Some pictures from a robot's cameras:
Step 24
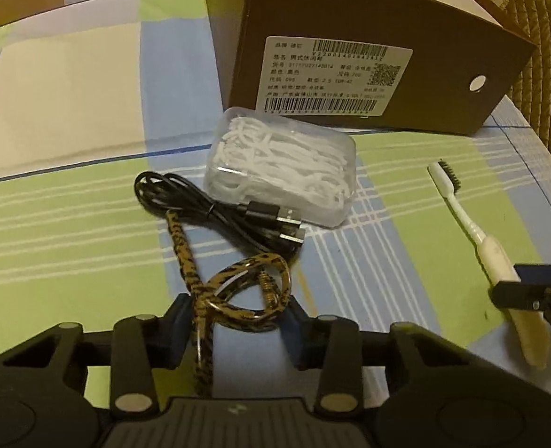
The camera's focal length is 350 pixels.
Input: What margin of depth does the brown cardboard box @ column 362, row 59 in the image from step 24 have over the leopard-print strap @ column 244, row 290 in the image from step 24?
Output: around 0.028 m
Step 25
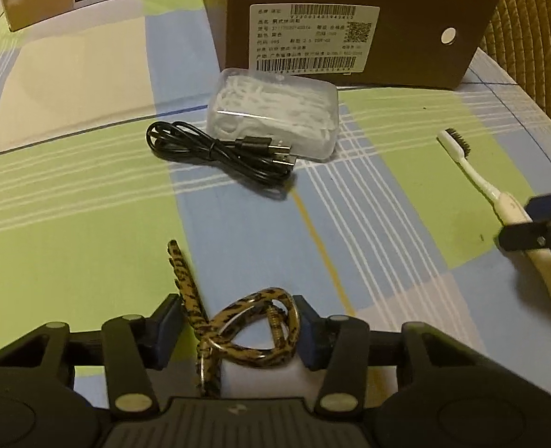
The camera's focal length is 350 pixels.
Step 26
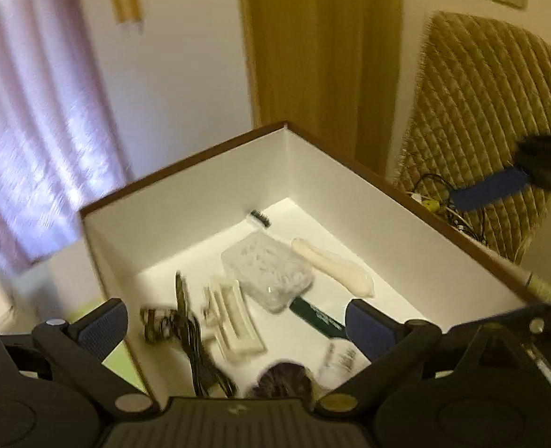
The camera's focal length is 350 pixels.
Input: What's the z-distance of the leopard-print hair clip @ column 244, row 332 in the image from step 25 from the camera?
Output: around 0.162 m
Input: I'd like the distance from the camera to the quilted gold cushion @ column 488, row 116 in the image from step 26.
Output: around 0.653 m
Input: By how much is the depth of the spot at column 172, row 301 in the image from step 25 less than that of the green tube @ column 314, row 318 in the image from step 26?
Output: 0.193 m
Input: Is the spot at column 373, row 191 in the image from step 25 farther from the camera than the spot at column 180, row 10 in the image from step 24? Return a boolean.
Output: false
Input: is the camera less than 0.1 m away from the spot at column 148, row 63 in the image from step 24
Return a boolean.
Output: false
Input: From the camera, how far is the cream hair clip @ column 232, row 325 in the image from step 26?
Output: around 0.307 m
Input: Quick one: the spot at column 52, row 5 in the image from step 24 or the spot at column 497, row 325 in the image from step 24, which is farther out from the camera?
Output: the spot at column 52, row 5 in the image from step 24
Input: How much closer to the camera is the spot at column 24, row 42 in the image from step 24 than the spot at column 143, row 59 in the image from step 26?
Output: 0.498 m
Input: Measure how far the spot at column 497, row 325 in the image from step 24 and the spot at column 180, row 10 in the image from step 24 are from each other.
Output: around 0.399 m
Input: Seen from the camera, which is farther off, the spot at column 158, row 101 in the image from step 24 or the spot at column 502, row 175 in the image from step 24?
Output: the spot at column 502, row 175 in the image from step 24
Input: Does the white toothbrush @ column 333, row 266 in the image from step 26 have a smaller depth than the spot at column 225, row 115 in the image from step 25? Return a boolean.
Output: false
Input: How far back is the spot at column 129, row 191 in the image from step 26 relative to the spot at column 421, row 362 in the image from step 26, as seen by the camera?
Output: around 0.238 m
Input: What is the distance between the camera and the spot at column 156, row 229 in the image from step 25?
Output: around 0.191 m
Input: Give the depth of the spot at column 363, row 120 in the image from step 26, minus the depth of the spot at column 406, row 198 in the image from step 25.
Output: 0.580 m
